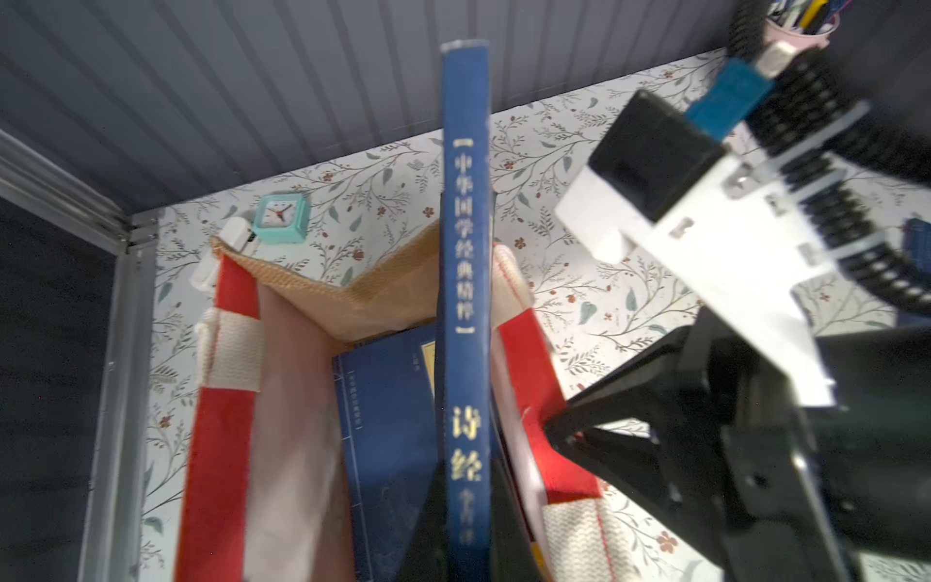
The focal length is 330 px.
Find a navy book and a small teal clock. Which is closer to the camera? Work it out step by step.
Navy book: at (383, 374), depth ~ 28.5 cm
Small teal clock: at (282, 215), depth ~ 45.7 cm
Compare the depths: 28.5 < 45.7
Closer to the camera: navy book
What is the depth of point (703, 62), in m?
0.581
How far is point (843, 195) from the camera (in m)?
0.082
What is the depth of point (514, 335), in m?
0.191
